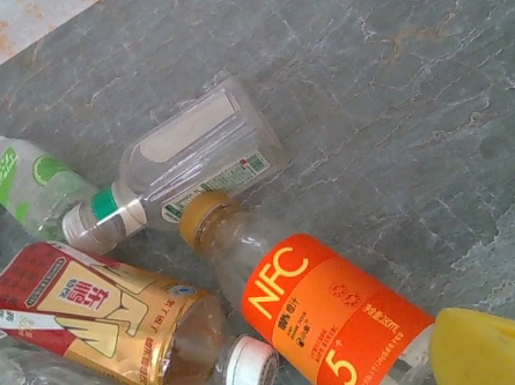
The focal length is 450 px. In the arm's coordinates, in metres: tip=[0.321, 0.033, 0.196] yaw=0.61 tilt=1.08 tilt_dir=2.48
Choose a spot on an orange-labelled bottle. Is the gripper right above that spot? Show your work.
Orange-labelled bottle: at (352, 335)
Going straight down, the gripper lands at: (351, 380)
Offset right in the picture ≈ 0.003 m
Offset up in the picture ≈ 0.017 m
Picture right, in the arm's axes = (cos(yaw), sin(yaw)) = (cos(0.61), sin(0.61)) = (0.820, 0.573)
Picture up, in the arm's axes = (-sin(yaw), cos(yaw)) = (-0.573, 0.820)
Move = offset right · picture right + offset up · picture up = 0.003 · (0.820, 0.573) + 0.017 · (-0.573, 0.820) = (-0.007, 0.016) m
New position = tip + move = (0.321, 0.033) + (-0.007, 0.016) = (0.314, 0.049) m
Length of the move = √((-0.007)² + 0.016²) = 0.017 m
Lined up (within 0.02 m)? 0.017 < 0.02, so yes
